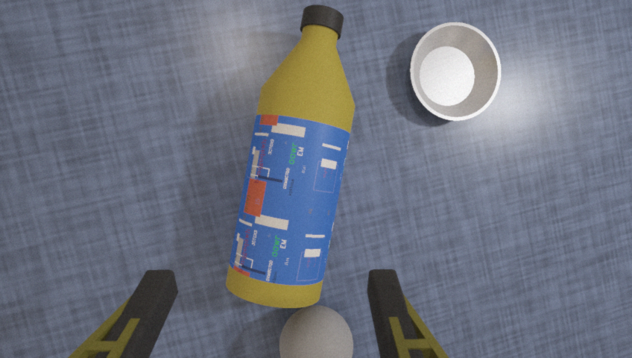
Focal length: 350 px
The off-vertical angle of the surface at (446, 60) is 90°.
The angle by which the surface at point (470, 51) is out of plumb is 43°.
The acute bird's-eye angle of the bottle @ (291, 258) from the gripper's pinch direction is 80°.
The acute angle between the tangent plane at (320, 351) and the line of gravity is 70°.
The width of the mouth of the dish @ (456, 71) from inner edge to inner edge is 7 cm.
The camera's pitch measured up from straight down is 8°.
